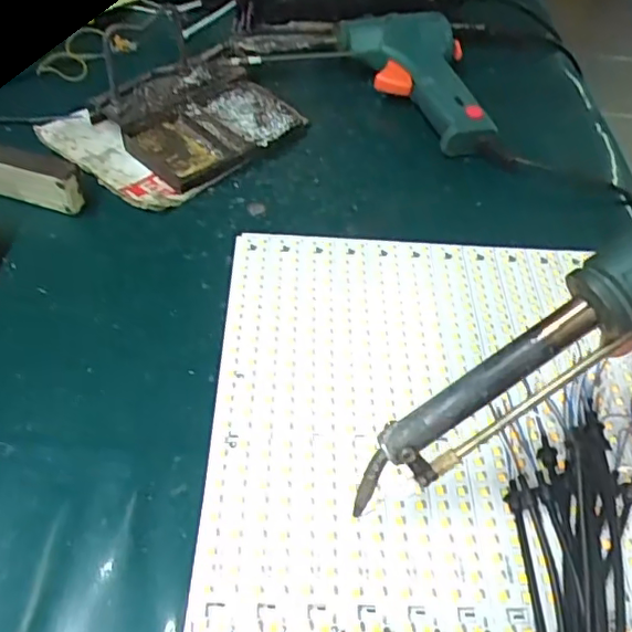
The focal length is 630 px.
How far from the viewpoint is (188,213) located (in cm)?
39.1

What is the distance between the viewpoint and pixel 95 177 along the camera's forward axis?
40.2 cm

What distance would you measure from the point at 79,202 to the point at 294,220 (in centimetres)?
13.0

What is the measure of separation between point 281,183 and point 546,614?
11.47 inches

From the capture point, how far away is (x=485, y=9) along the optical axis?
0.532 m

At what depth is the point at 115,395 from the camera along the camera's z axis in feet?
1.005

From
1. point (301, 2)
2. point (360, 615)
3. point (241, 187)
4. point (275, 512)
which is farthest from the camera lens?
point (301, 2)

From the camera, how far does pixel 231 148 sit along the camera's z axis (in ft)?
1.375

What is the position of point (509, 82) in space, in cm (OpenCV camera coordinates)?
(16.8, -20.3, 54.4)

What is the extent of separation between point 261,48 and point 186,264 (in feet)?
0.674

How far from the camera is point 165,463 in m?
0.283

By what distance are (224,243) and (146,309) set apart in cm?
6.7

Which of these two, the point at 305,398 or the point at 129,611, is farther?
the point at 305,398

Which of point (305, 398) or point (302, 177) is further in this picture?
point (302, 177)

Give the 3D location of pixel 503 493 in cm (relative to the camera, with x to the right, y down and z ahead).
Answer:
(7.7, 7.3, 25.8)

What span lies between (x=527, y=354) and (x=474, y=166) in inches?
10.40

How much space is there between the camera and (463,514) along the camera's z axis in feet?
0.827

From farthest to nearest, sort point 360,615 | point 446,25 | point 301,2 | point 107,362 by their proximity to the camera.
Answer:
1. point 301,2
2. point 446,25
3. point 107,362
4. point 360,615

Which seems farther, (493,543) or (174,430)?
(174,430)

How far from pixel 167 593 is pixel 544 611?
0.471ft

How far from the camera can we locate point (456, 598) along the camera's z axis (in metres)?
0.230

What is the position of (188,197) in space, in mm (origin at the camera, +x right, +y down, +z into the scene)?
(-81, -75, 396)

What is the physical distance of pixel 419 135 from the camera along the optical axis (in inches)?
18.06
